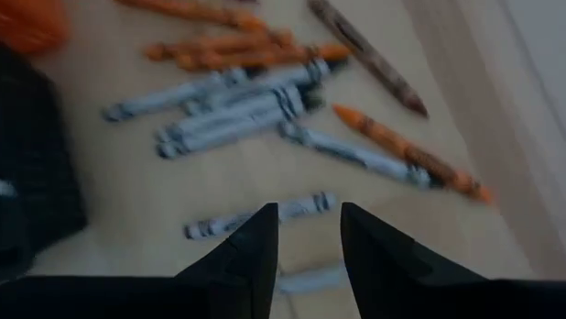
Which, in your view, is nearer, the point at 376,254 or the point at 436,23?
the point at 376,254

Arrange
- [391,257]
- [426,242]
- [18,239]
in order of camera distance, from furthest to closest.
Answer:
[426,242]
[18,239]
[391,257]

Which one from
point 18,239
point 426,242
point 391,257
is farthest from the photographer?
point 426,242

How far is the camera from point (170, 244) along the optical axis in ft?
0.522

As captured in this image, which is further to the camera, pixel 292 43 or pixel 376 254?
pixel 292 43

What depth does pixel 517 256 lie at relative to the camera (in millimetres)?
148

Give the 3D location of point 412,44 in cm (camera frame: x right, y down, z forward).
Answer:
(7.1, -6.3, 16.1)

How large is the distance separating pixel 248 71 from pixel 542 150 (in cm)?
15.9

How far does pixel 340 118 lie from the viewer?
0.524 feet

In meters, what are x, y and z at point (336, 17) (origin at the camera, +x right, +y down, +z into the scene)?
(0.029, -0.076, 0.160)

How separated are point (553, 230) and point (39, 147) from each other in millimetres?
251

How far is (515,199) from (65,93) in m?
0.252

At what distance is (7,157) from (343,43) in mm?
160

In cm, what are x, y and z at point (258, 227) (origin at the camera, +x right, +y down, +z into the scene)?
(-0.7, 1.8, 8.1)

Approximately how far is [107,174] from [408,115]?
6.59 inches

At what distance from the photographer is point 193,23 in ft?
0.558

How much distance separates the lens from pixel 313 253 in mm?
154

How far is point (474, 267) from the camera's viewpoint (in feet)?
0.487

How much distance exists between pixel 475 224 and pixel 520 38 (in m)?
0.102

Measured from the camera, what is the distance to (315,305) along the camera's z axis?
0.496 feet

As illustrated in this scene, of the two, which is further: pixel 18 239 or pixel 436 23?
pixel 436 23

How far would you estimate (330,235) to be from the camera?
154 millimetres

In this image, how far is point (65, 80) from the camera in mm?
172
